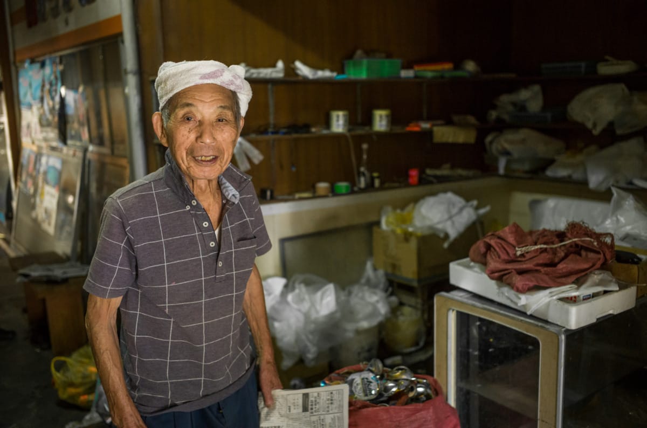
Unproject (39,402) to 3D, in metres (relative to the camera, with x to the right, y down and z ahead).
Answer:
(-1.71, 1.14, 3.47)

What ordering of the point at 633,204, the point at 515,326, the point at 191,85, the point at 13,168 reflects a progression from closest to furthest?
the point at 191,85 → the point at 515,326 → the point at 633,204 → the point at 13,168

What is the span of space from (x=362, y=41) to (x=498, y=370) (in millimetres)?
2885

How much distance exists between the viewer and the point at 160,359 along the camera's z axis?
1558 mm

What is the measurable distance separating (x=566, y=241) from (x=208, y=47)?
2.52 m

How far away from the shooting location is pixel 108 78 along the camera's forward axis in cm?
442

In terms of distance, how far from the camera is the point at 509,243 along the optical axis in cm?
203

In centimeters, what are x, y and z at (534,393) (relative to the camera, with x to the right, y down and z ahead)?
(74, 64, 204)

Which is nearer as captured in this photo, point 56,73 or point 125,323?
point 125,323

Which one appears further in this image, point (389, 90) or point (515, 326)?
point (389, 90)

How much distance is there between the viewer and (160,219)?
151cm

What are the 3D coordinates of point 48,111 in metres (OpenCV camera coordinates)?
(-2.73, -1.02, 5.72)

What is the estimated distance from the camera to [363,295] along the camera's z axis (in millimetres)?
3877

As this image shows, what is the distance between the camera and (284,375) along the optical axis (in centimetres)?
358

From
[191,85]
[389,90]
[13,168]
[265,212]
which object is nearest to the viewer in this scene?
[191,85]

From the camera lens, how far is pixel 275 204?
12.7 ft

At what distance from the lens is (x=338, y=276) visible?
14.1 ft

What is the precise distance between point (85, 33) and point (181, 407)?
12.2 ft

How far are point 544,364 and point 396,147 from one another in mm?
3042

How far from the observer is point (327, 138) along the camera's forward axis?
4.25 metres

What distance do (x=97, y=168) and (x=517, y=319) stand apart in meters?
3.86

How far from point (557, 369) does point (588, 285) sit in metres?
0.30
